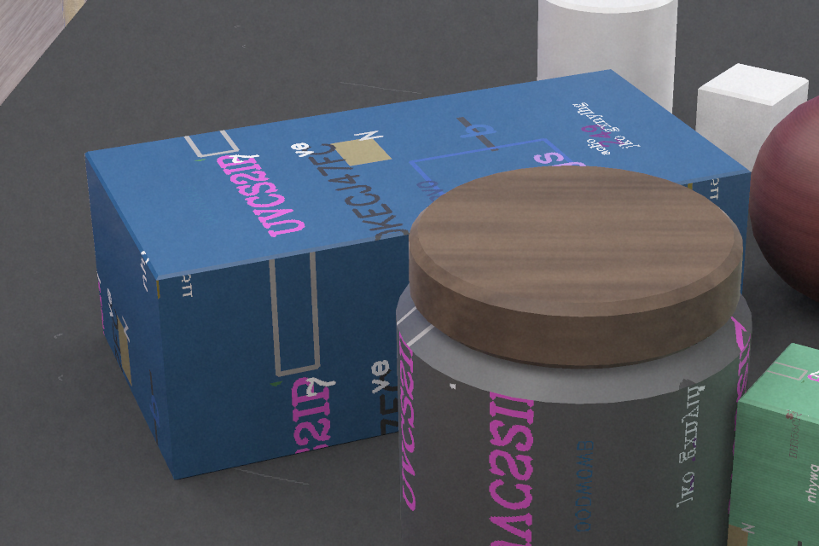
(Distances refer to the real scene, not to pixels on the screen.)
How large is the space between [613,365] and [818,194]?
0.576ft

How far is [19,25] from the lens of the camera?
294.8cm

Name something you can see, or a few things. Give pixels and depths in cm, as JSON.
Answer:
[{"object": "jar", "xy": [570, 363], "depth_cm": 36.4}]

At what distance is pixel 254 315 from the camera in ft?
1.525

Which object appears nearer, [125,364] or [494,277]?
[494,277]

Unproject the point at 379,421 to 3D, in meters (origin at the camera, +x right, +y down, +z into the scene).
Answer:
(-0.008, 0.040, 0.493)

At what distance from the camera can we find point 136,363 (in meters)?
0.500

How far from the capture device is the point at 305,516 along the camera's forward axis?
1.518 ft

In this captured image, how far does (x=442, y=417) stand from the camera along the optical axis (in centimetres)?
38.1

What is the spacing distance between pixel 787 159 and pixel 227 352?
0.175 m

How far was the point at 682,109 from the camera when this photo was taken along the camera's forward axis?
2.295 feet

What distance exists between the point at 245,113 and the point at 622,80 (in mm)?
190

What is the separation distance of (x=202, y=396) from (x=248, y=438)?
19 millimetres

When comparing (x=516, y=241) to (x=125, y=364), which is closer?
(x=516, y=241)

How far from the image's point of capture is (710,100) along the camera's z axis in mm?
643

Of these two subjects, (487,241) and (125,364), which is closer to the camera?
(487,241)

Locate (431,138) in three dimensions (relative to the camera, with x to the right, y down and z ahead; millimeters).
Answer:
(6, -38, 525)

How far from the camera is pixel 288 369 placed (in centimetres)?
47.5
